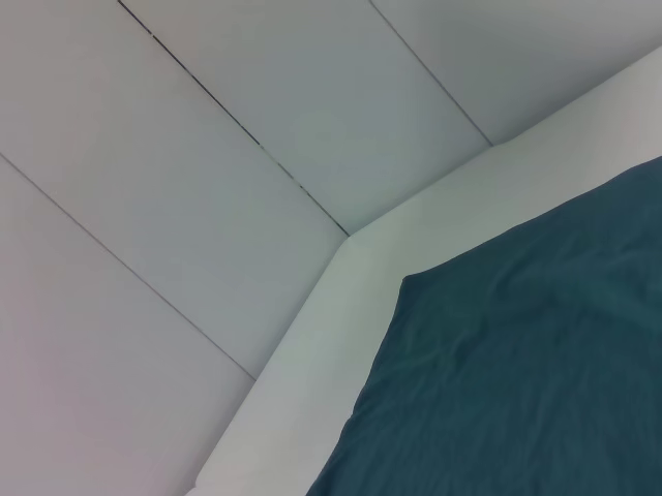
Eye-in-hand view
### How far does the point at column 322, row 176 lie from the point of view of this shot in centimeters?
120.4

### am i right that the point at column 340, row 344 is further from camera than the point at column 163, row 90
No.

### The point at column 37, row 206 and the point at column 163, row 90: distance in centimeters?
31.3

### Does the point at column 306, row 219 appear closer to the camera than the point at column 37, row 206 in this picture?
No.

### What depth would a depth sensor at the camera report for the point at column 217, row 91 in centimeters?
114.9

